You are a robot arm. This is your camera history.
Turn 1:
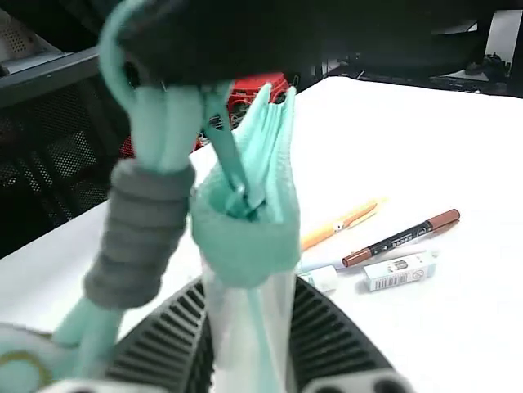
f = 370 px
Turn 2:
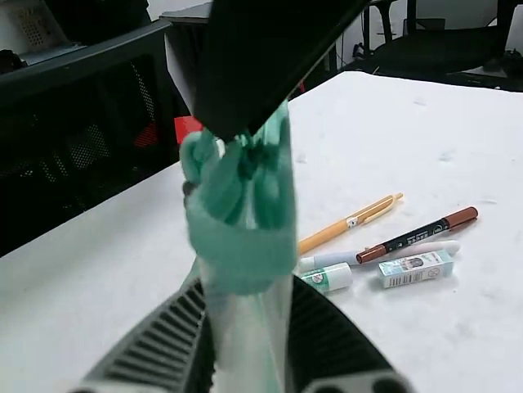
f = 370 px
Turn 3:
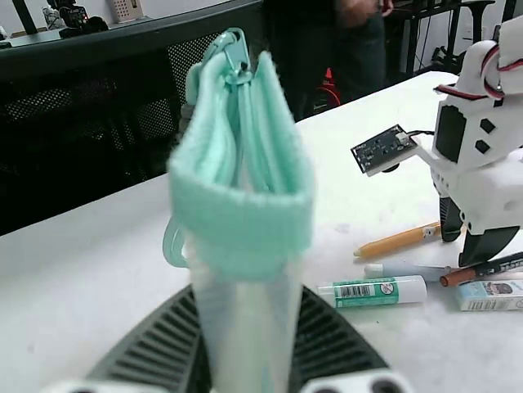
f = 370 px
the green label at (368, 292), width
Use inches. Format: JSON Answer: {"estimate_in": 0.7}
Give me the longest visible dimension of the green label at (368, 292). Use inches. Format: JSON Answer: {"estimate_in": 1.8}
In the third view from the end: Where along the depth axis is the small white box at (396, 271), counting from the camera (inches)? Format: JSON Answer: {"estimate_in": 11.9}
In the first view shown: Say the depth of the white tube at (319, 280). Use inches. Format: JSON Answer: {"estimate_in": 12.2}
